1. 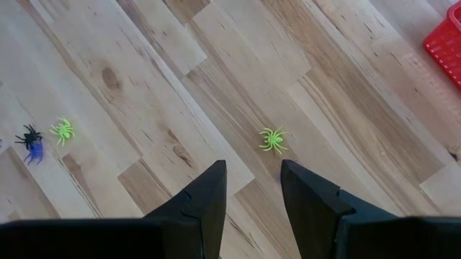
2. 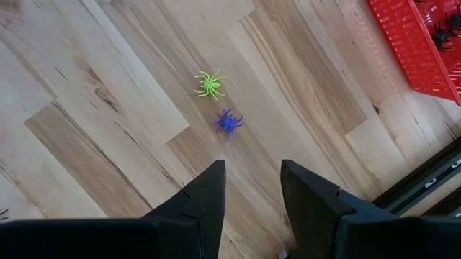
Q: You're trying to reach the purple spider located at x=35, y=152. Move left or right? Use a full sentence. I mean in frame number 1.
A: Relative to the gripper, the purple spider located at x=35, y=152 is on the left.
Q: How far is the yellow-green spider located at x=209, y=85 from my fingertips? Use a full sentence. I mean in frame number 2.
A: The straight-line distance between the gripper tips and the yellow-green spider located at x=209, y=85 is 15.6 centimeters.
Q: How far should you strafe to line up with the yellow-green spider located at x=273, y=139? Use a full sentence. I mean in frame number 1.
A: Seen from the wrist camera, the yellow-green spider located at x=273, y=139 is offset from the fingertips by 3.4 centimeters right.
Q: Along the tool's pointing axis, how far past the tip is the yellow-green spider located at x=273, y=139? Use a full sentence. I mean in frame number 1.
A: Depth-wise, along the approach, the yellow-green spider located at x=273, y=139 lies in front of the fingers by 14.8 centimeters.
